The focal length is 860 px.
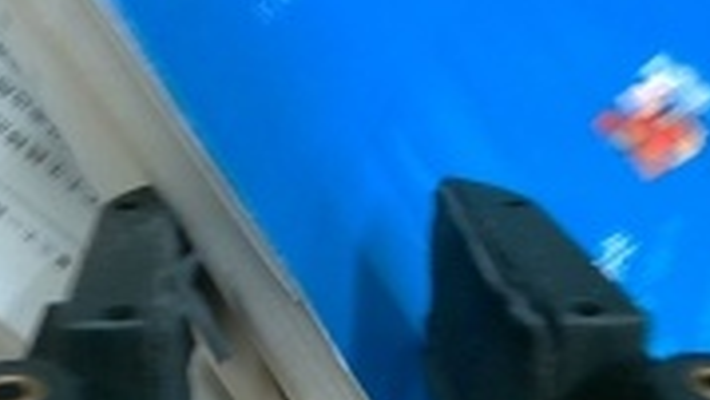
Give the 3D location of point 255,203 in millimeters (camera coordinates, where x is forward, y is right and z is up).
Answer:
(112, -13, -1)

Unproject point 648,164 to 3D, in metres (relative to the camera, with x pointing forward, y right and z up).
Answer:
(0.172, 0.055, 0.006)

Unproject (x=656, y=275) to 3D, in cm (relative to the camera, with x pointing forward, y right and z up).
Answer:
(15.5, 5.1, -1.3)

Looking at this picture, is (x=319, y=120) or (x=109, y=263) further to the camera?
(x=319, y=120)

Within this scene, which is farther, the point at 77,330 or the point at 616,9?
the point at 616,9

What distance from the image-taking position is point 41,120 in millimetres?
118

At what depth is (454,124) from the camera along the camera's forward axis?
15.0 cm

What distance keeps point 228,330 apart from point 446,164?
0.182ft

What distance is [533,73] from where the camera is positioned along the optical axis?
172mm

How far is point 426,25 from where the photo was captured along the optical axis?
16.5cm

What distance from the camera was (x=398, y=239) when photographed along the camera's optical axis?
124 mm

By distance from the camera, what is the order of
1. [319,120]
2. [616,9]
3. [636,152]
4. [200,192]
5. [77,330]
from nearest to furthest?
1. [77,330]
2. [200,192]
3. [319,120]
4. [636,152]
5. [616,9]

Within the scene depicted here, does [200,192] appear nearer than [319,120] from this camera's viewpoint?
Yes

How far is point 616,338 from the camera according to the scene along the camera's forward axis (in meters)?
0.079

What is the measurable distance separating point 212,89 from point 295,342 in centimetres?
4.2

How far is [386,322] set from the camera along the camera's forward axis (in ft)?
0.367

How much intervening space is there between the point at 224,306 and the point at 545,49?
0.337 feet

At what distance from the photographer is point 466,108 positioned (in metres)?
0.156

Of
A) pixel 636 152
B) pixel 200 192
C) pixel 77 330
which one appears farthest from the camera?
pixel 636 152

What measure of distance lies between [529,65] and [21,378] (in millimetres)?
126

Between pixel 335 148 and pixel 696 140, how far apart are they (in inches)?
3.49

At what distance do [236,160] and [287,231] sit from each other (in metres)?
0.012

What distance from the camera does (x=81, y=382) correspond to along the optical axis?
0.236ft
